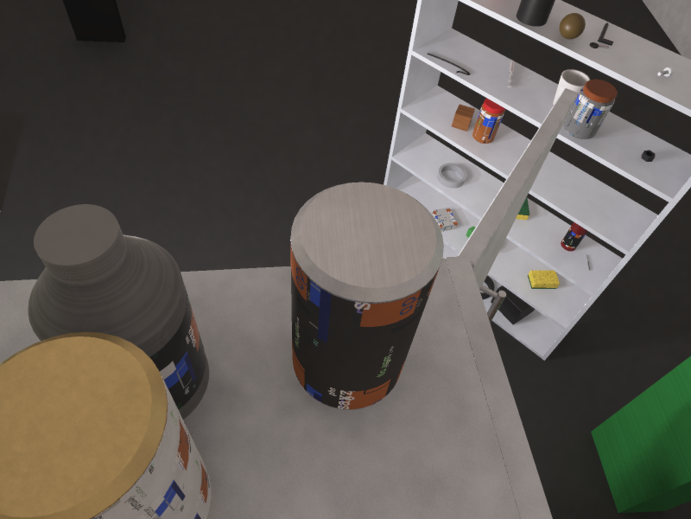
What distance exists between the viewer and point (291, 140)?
2.436 meters

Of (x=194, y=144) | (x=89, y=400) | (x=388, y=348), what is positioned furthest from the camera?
(x=194, y=144)

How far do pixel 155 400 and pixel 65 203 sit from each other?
2.225 m

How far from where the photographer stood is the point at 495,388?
1.036 feet

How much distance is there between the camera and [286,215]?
2.158 meters

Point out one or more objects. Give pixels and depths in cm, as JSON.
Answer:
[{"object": "bottle", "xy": [117, 296], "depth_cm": 20.9}]

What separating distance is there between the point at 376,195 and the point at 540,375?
1757 millimetres

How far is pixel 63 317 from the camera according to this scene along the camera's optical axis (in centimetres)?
20.8

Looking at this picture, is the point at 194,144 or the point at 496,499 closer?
the point at 496,499

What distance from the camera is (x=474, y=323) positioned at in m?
0.342

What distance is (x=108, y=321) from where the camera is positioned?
0.687ft

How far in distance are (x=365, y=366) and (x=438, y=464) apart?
0.264ft

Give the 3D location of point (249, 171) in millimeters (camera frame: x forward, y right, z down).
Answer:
(2295, -420, -382)

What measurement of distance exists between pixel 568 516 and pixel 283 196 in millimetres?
1528

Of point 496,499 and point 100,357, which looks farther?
point 496,499

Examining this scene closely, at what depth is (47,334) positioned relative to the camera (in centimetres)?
21.3

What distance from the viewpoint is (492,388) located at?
1.035ft

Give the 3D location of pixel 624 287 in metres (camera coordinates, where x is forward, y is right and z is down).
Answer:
(2.064, 1.093, 0.110)
